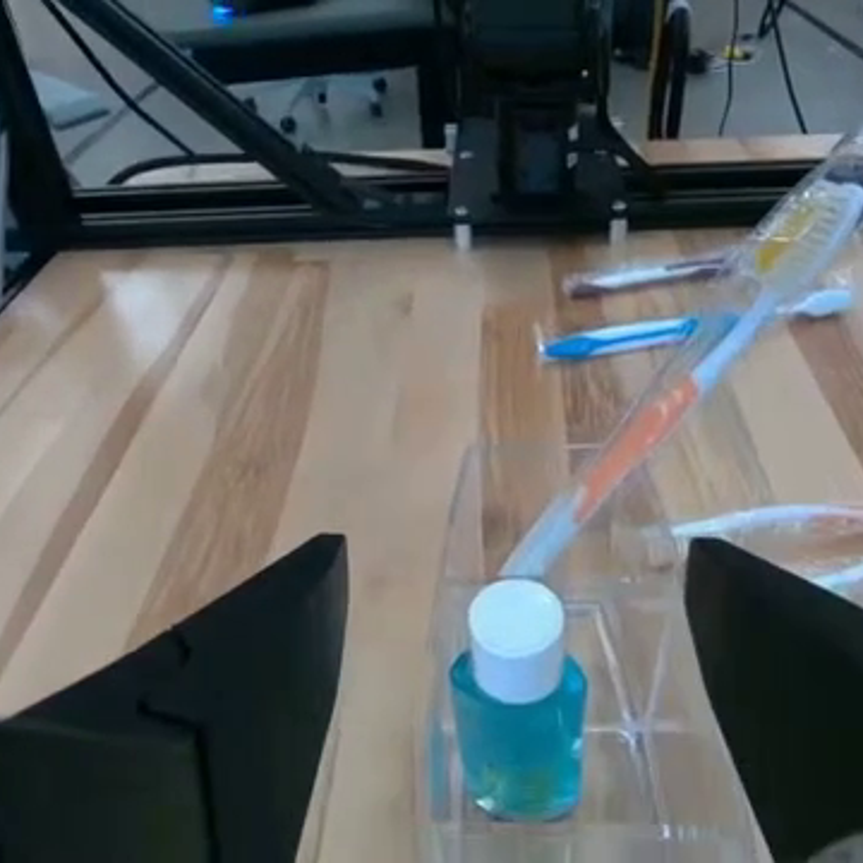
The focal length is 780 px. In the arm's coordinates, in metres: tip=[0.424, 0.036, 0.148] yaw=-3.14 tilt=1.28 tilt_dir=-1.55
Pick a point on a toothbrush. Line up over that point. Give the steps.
Toothbrush: at (648, 334)
Going straight down, the gripper lands: below the picture
Error right in the picture ≈ 0.092 m
Error up in the picture ≈ 0.301 m
Picture right, in the arm's axes = (cos(yaw), sin(yaw)) = (cos(-3.14), sin(-3.14)) = (-1.000, -0.002)
Picture up, in the arm's axes = (-sin(yaw), cos(yaw)) = (0.002, -1.000)
Move = error right * picture right + error up * picture up = 0.092 * (-1.000, -0.002) + 0.301 * (0.002, -1.000) = (-0.091, -0.301) m
Target = tip + move = (0.424, 0.036) + (-0.091, -0.301) = (0.333, -0.265) m
Distance to move = sqrt((-0.091)^2 + (-0.301)^2) = 0.314 m
Lined up before the move (within 0.02 m)? 0.314 >= 0.02, so no
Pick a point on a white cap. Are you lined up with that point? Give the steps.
White cap: at (516, 607)
Going straight down, the gripper lands: below the picture
Error right in the picture ≈ 0.002 m
Error up in the picture ≈ 0.044 m
Picture right, in the arm's axes = (cos(yaw), sin(yaw)) = (cos(-3.14), sin(-3.14)) = (-1.000, -0.002)
Picture up, in the arm's axes = (-sin(yaw), cos(yaw)) = (0.002, -1.000)
Move = error right * picture right + error up * picture up = 0.002 * (-1.000, -0.002) + 0.044 * (0.002, -1.000) = (-0.002, -0.044) m
Target = tip + move = (0.424, 0.036) + (-0.002, -0.044) = (0.422, -0.008) m
Distance to move = sqrt((-0.002)^2 + (-0.044)^2) = 0.044 m
Lined up (within 0.02 m)? 0.044 >= 0.02, so no
